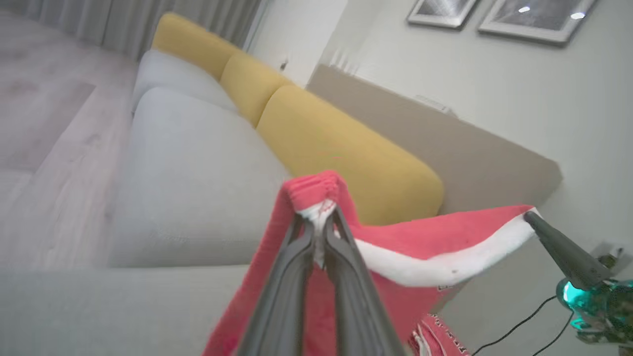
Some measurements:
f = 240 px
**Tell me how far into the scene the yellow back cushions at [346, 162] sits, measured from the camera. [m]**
0.90 metres

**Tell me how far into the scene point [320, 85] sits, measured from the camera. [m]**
1.66 metres

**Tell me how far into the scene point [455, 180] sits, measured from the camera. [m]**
0.88 metres

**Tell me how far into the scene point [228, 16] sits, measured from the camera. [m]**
2.87 metres

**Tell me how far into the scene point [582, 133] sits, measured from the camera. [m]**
0.82 metres

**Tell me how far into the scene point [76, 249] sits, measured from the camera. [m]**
0.67 metres

